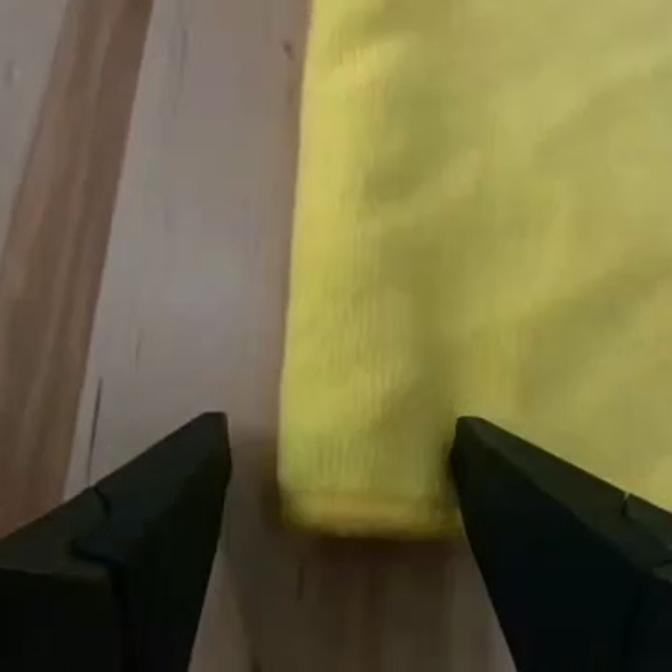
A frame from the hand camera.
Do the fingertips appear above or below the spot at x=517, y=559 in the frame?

above

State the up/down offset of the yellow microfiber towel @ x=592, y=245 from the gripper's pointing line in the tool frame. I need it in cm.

2.9 up

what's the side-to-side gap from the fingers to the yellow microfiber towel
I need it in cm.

5.9 to the right

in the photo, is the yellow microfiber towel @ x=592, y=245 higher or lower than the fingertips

higher

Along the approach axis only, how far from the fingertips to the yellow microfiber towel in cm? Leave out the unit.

4.3

